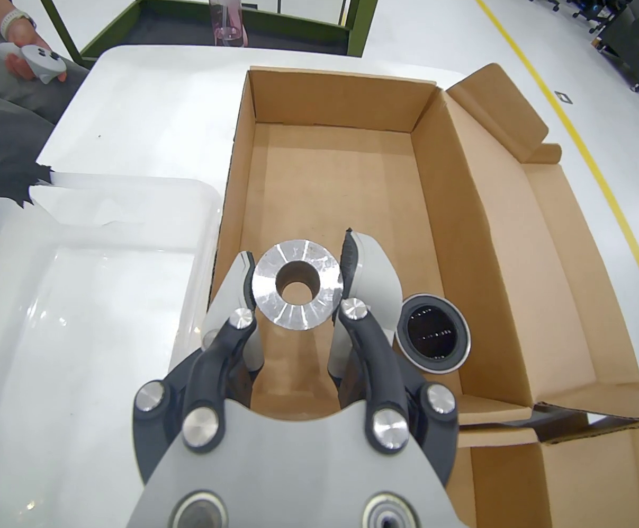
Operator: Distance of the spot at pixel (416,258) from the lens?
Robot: That's 264 mm.
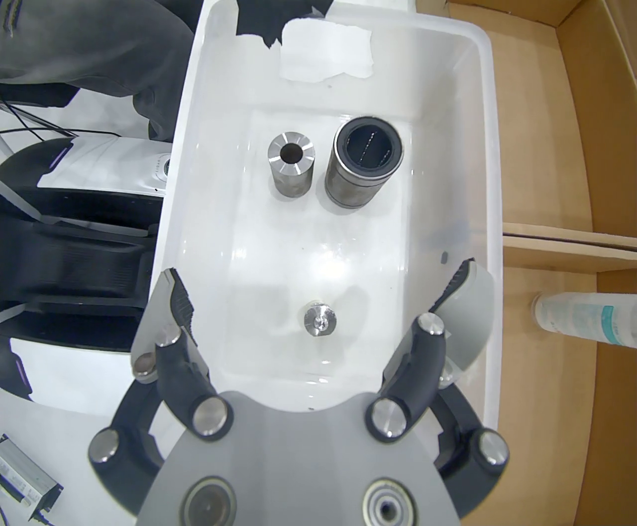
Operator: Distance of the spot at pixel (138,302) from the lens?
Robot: That's 545 mm.
